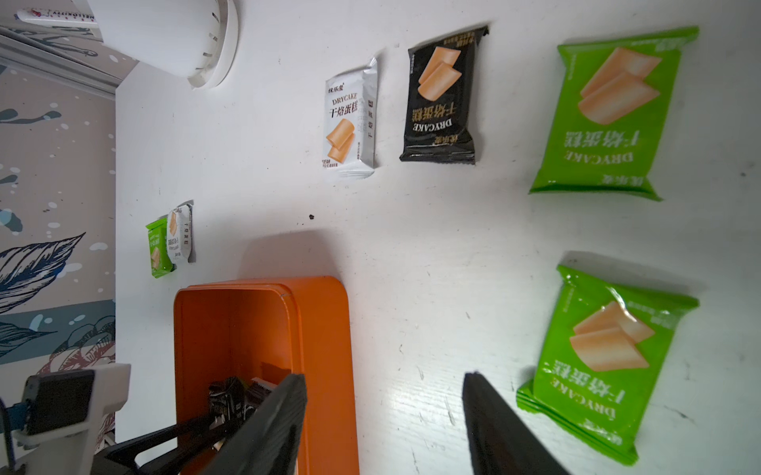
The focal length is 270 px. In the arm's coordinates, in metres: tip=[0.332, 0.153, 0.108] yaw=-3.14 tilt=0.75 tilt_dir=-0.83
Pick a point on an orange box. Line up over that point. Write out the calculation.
Orange box: pixel (268, 329)
Going straight down, the gripper lands at: (460, 325)
Error right in the picture ~ -0.202 m
Error up in the picture ~ -0.033 m
Picture right, in the arm's axes = (cos(yaw), sin(yaw)) = (cos(-3.14), sin(-3.14)) = (-1.000, -0.002)
Picture up, in the arm's axes = (-sin(yaw), cos(yaw)) = (0.002, -1.000)
Move = error right * picture right + error up * picture up = -0.202 * (-1.000, -0.002) + (-0.033) * (0.002, -1.000) = (0.202, 0.033) m
Target = tip + move = (0.332, 0.153) + (0.202, 0.033) = (0.534, 0.186) m
Distance to move = sqrt(0.202**2 + 0.033**2) = 0.205 m
Lined up before the move (within 0.02 m)? 0.205 >= 0.02, so no
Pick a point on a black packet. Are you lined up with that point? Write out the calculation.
Black packet: pixel (437, 135)
Going straight down, the gripper lands at: (460, 325)
Error right in the picture ~ -0.009 m
Error up in the picture ~ 0.116 m
Picture right, in the arm's axes = (cos(yaw), sin(yaw)) = (cos(-3.14), sin(-3.14)) = (-1.000, -0.002)
Picture up, in the arm's axes = (-sin(yaw), cos(yaw)) = (0.002, -1.000)
Move = error right * picture right + error up * picture up = -0.009 * (-1.000, -0.002) + 0.116 * (0.002, -1.000) = (0.009, -0.116) m
Target = tip + move = (0.332, 0.153) + (0.009, -0.116) = (0.341, 0.037) m
Distance to move = sqrt(0.009**2 + (-0.116)**2) = 0.116 m
Lined up (within 0.02 m)? 0.116 >= 0.02, so no
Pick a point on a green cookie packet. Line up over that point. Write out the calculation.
Green cookie packet: pixel (162, 266)
Going straight down, the gripper lands at: (460, 325)
Error right in the picture ~ -0.436 m
Error up in the picture ~ 0.022 m
Picture right, in the arm's axes = (cos(yaw), sin(yaw)) = (cos(-3.14), sin(-3.14)) = (-1.000, -0.002)
Picture up, in the arm's axes = (-sin(yaw), cos(yaw)) = (0.002, -1.000)
Move = error right * picture right + error up * picture up = -0.436 * (-1.000, -0.002) + 0.022 * (0.002, -1.000) = (0.436, -0.021) m
Target = tip + move = (0.332, 0.153) + (0.436, -0.021) = (0.768, 0.132) m
Distance to move = sqrt(0.436**2 + (-0.021)**2) = 0.437 m
Lined up before the move (within 0.02 m)? 0.437 >= 0.02, so no
